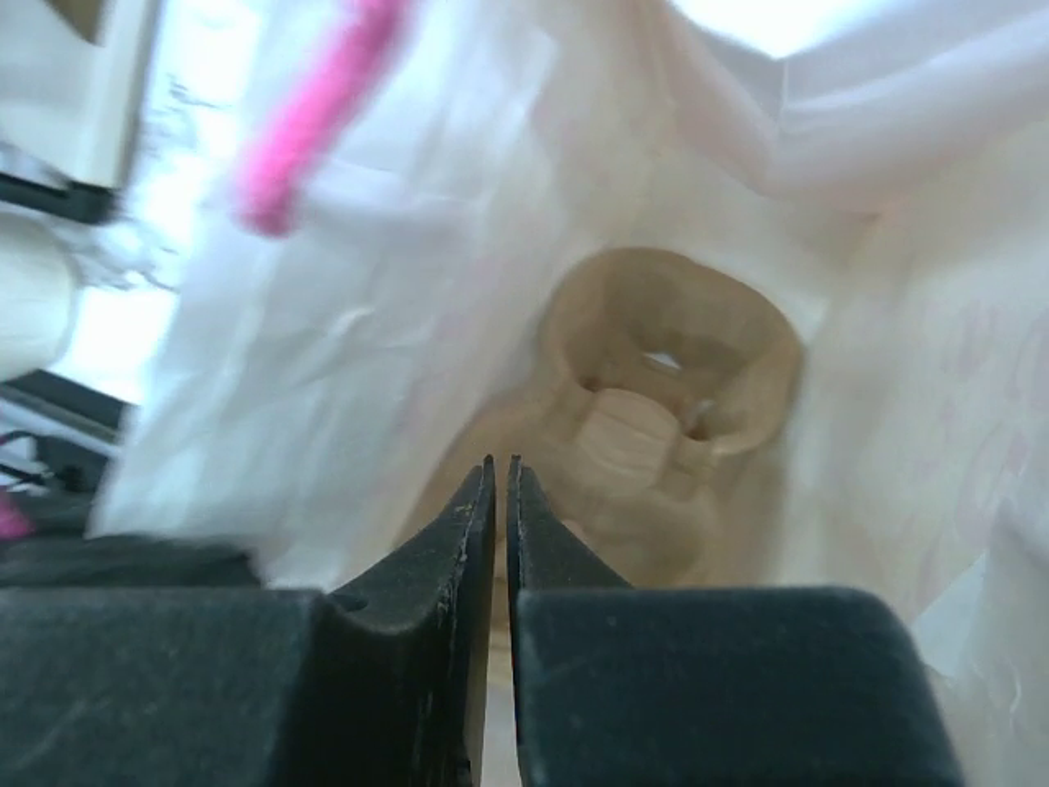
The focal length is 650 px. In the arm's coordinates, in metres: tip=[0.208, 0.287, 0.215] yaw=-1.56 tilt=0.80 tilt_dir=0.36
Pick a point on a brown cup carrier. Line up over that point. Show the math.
Brown cup carrier: pixel (667, 364)
Going straight down, the gripper lands at: (646, 382)
Gap right in the picture ≈ 0.015 m
Gap up in the picture ≈ 0.013 m
Picture right, in the arm's axes = (cos(yaw), sin(yaw)) = (cos(-1.56), sin(-1.56)) = (0.011, -1.000)
Picture up, in the arm's axes = (-sin(yaw), cos(yaw)) = (1.000, 0.011)
Move = gap right × picture right + gap up × picture up = 0.015 × (0.011, -1.000) + 0.013 × (1.000, 0.011) = (0.013, -0.015) m
Target = tip + move = (0.208, 0.287) + (0.013, -0.015) = (0.221, 0.272) m
Length of the move = √(0.013² + (-0.015)²) = 0.01985 m
Lined up to begin with (within 0.02 m)? 0.01985 < 0.02, so yes
